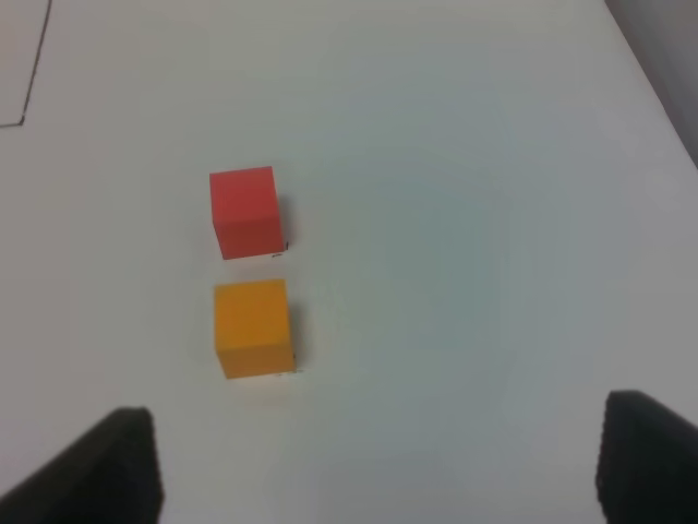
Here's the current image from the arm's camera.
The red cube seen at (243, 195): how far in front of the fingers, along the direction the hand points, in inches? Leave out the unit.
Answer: 11.4
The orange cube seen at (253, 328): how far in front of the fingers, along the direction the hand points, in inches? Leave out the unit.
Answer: 8.5
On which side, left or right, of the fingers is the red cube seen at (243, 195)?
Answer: left
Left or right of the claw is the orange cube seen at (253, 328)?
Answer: left
